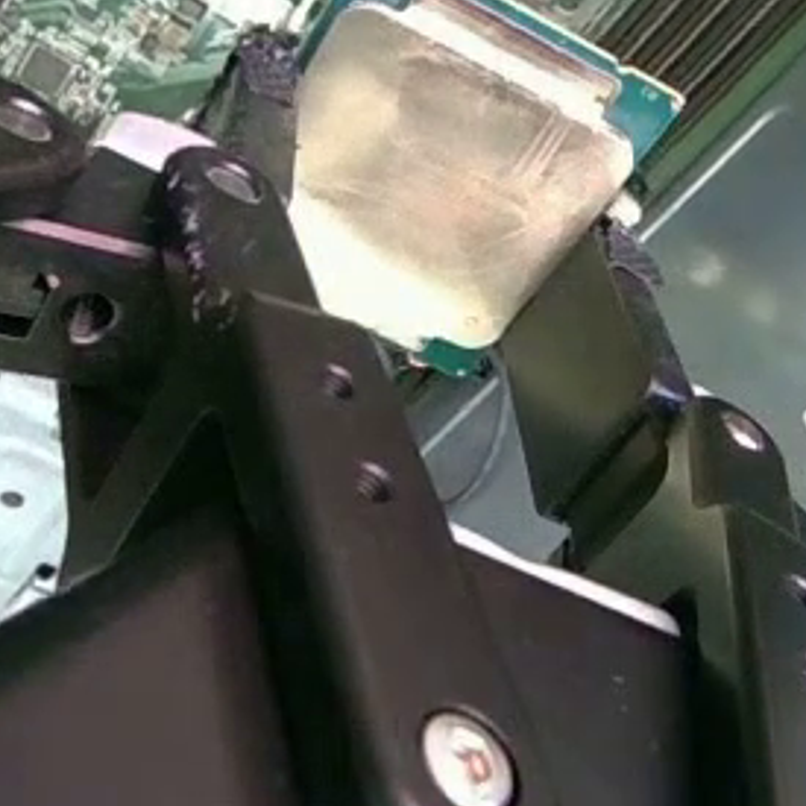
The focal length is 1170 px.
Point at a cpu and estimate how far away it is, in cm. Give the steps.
Pixel: (455, 168)
Endpoints: (298, 84), (573, 241)
Span in pixels = sqrt((573 - 298)**2 + (241 - 84)**2) = 317 px
True span ~ 4.1 cm
Depth = focal length * true span / span in pixels = 1170 * 4.1 / 317 = 15.1 cm
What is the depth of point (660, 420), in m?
0.124
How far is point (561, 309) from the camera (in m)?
0.150
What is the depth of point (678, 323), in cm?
30.2
